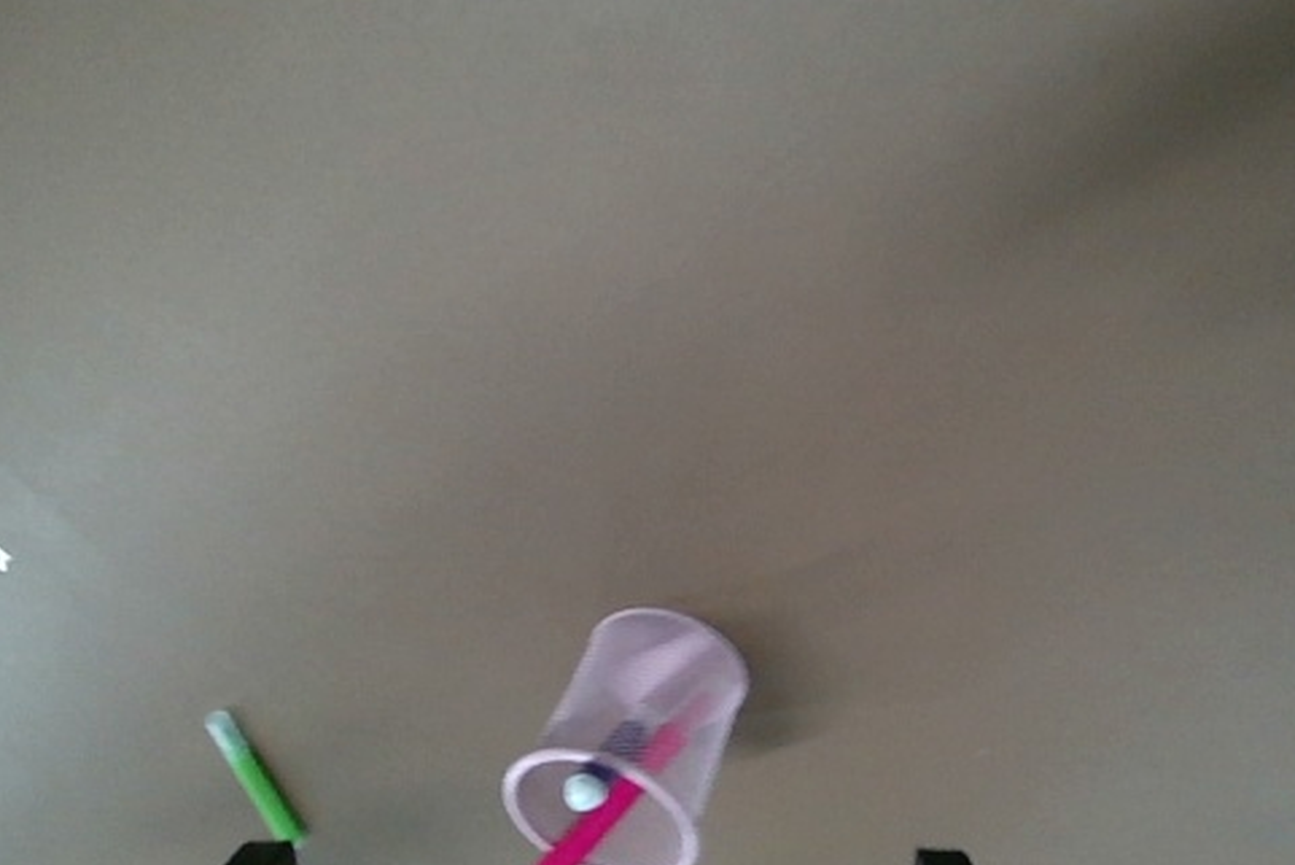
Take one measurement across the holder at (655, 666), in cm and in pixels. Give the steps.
True size ~ 7.6 cm
Edge pixels: (564, 699), (710, 790)
Size in pixels = sqrt((710 - 564)**2 + (790 - 699)**2) = 172 px
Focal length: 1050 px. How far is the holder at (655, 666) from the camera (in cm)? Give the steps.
Depth = focal length * true size / size in pixels = 1050 * 7.6 / 172 = 46.4 cm
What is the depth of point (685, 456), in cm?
44.3
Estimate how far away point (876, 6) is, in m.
0.32
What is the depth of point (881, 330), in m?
0.38
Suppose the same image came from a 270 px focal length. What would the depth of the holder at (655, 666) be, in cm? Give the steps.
Depth = focal length * true size / size in pixels = 270 * 7.6 / 172 = 11.9 cm
